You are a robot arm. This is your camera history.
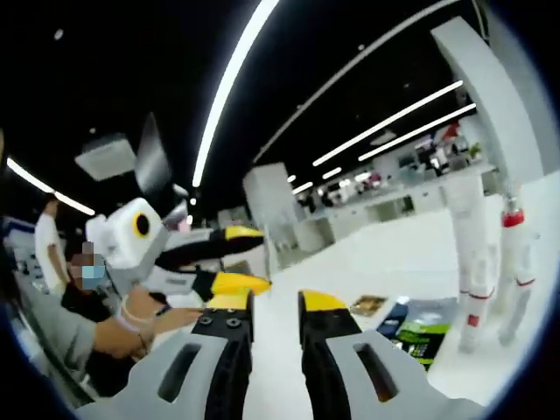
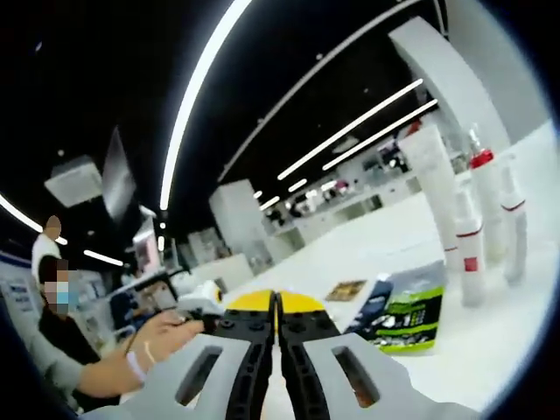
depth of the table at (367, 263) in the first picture 0.54 m
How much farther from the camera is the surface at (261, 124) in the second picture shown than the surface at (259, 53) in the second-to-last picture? 1.30 m
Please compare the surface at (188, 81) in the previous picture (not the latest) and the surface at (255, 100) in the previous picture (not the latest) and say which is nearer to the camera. the surface at (188, 81) in the previous picture (not the latest)
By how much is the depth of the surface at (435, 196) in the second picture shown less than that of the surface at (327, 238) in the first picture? 3.59 m
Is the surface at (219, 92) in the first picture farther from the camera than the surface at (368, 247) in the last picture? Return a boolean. true
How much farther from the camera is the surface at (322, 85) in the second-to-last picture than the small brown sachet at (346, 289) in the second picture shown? 2.06 m
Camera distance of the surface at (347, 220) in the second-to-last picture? 2.85 m
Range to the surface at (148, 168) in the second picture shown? 2.78 m
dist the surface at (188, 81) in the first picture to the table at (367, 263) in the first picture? 2.64 m
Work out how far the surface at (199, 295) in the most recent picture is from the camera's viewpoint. 0.24 m
